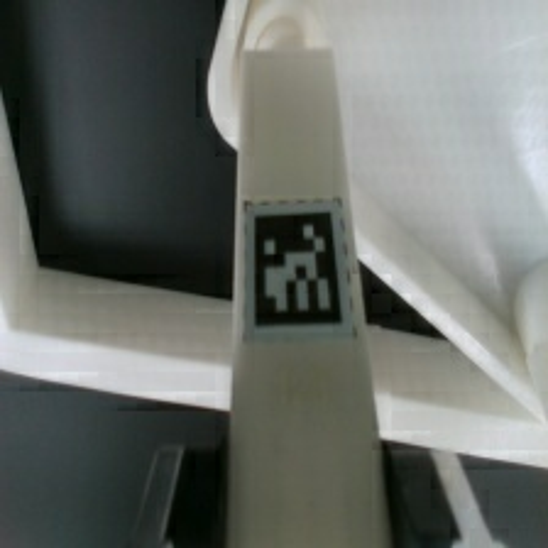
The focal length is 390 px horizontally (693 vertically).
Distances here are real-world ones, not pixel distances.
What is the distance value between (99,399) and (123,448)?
2.8cm

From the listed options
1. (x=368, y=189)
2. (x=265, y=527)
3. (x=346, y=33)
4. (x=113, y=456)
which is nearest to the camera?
(x=265, y=527)

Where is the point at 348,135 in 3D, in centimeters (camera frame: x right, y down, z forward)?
(3.4, -3.6, 18.6)

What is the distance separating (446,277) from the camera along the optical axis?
0.208 meters

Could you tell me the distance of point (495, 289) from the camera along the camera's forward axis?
21.3cm

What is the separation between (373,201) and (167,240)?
0.367 ft

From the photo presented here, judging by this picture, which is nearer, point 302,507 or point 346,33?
point 302,507

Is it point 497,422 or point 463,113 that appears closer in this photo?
point 463,113

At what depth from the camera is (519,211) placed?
19.6 cm

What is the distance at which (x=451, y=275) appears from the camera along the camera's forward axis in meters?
0.210

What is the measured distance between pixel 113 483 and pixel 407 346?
0.216 meters

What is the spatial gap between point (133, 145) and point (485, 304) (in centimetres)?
19.4

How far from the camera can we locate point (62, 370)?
8.26 inches

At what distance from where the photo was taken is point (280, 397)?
76mm

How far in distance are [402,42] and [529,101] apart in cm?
6.2

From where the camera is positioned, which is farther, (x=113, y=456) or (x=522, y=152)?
(x=113, y=456)

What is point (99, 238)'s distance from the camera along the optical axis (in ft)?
0.710

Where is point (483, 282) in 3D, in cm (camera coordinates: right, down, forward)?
(11.2, 0.4, 21.2)

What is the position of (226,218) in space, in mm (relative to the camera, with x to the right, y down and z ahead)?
(-28, -15, 208)

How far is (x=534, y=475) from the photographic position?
10.57 inches

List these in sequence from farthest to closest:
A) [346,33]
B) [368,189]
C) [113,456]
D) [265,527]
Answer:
[113,456] → [368,189] → [346,33] → [265,527]

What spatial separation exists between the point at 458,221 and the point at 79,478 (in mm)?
275

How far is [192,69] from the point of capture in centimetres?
18.0
